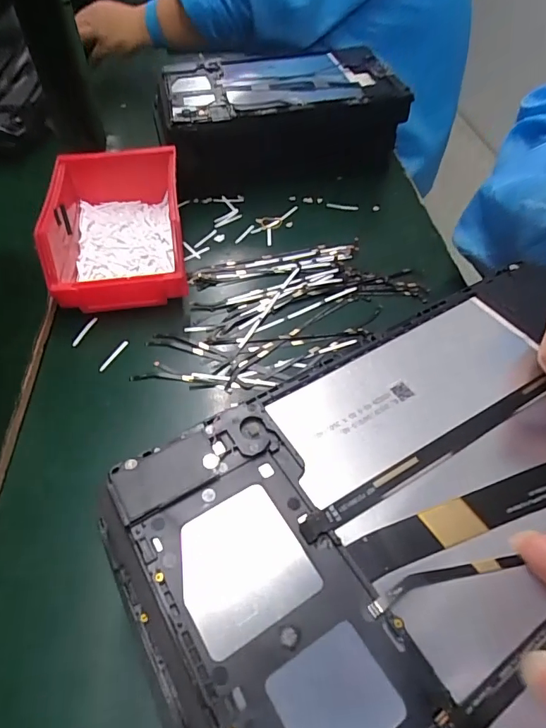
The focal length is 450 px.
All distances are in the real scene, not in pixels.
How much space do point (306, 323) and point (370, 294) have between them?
0.066 m

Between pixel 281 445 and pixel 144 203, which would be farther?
pixel 144 203

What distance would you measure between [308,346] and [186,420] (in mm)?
108

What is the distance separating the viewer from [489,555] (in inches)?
6.29

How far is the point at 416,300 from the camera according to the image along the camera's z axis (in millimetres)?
387

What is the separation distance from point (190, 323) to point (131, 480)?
218 millimetres

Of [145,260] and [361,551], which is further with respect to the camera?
[145,260]

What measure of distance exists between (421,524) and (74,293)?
293 millimetres

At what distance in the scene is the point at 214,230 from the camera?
0.444 m

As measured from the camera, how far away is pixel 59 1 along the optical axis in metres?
0.433

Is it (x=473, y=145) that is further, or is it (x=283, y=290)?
(x=473, y=145)

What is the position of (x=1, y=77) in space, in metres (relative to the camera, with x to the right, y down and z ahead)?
(-0.369, -0.388, 0.588)

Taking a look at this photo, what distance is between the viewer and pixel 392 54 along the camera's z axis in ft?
2.220

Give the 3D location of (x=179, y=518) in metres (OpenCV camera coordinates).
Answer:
(-0.033, 0.055, 0.161)

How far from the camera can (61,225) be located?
13.91 inches

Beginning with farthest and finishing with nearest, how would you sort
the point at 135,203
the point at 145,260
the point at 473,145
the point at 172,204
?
the point at 473,145 → the point at 135,203 → the point at 145,260 → the point at 172,204

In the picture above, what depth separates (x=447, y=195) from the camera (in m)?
1.020

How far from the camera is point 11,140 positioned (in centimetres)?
53.1

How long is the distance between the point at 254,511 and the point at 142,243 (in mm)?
300

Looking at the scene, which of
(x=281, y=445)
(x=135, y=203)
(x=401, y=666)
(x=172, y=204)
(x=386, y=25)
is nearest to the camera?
(x=401, y=666)

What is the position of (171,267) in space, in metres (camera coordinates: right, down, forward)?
(-0.088, -0.084, 0.387)

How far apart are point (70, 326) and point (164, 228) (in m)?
0.124

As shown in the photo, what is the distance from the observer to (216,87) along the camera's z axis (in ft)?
1.534
